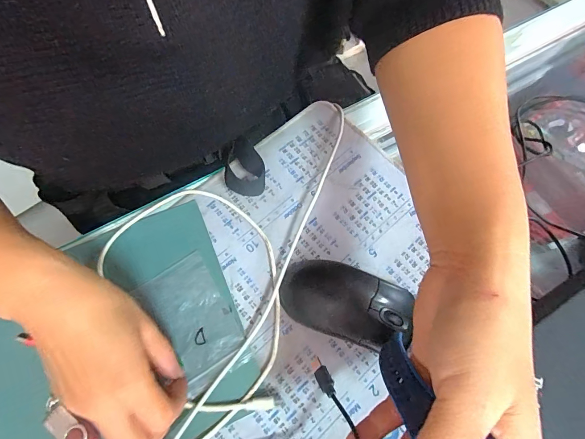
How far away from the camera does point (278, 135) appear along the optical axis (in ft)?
1.161

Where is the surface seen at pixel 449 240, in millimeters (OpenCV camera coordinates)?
(79, 11, 173)

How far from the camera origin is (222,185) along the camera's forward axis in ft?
1.084

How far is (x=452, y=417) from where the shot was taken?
0.125 meters

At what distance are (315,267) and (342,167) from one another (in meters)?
0.112

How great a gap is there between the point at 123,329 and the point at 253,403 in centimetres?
11.0

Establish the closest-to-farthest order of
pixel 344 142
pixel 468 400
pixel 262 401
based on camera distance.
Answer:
pixel 468 400, pixel 262 401, pixel 344 142

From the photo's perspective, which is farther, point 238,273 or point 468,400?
point 238,273

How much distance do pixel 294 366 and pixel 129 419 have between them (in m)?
0.121

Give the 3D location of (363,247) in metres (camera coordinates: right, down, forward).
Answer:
(0.065, 0.026, 0.311)

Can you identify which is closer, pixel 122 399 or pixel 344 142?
pixel 122 399

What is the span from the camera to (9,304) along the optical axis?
0.657ft

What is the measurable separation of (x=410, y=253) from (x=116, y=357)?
242 mm

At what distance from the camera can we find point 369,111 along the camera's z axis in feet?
1.247

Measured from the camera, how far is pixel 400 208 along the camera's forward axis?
0.326 meters

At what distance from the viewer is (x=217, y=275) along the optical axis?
296 millimetres

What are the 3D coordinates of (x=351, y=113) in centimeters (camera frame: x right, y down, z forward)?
(6.6, -12.0, 38.6)

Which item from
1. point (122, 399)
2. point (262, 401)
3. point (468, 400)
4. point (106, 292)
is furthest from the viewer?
point (262, 401)

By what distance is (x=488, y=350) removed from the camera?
12.8 cm

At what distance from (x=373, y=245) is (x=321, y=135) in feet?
0.416

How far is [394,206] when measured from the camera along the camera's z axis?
0.326 metres

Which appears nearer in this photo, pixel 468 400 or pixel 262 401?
pixel 468 400

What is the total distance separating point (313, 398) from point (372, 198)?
182 millimetres
